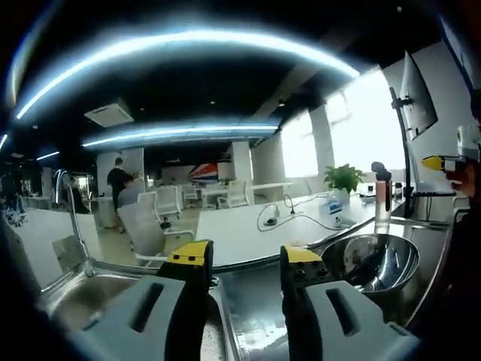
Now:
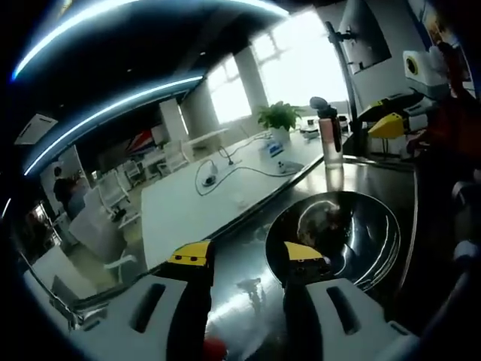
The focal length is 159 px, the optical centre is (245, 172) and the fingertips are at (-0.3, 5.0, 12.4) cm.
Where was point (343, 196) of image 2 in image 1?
[382, 237]
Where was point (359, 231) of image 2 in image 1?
[389, 266]
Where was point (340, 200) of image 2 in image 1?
[380, 240]
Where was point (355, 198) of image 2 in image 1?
[392, 239]
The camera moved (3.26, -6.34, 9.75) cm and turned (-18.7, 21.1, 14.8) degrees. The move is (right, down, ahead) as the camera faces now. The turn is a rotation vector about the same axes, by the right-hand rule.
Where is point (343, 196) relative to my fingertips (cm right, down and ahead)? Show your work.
Same point in image 1: (382, 237)
Lens distortion: too large to triangulate
Estimated depth: about 24.5 cm
Right of the camera: about 17.5 cm
Down from the camera: about 4.4 cm
From the fingertips = (right, down, depth) - fingertips = (17.5, 4.4, 24.5) - (-0.3, 5.0, 12.4) = (17.8, -0.6, 12.1) cm
Between the fingers? no
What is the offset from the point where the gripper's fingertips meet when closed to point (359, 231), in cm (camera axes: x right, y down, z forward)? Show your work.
Same point in image 1: (389, 266)
Lens distortion: too large to triangulate
Estimated depth: about 20.4 cm
Right of the camera: about 19.3 cm
Down from the camera: about 10.0 cm
From the fingertips = (right, down, depth) - fingertips = (19.3, 10.0, 20.4) - (-0.3, 5.0, 12.4) = (19.6, 5.0, 8.0) cm
Between the fingers? no
